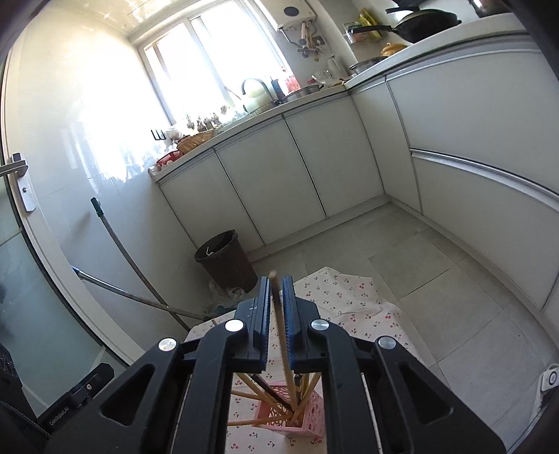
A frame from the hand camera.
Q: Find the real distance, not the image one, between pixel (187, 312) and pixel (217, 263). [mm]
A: Roughly 343 mm in a straight line.
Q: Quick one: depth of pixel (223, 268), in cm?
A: Pixel (223, 268) sits about 103.4 cm away.
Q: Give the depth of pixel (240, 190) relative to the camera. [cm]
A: Looks like 116.7 cm.
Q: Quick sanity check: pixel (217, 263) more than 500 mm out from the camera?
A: Yes.
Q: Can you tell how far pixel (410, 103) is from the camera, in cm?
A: It's 56.0 cm away.
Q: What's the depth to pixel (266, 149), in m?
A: It's roughly 1.086 m from the lens.
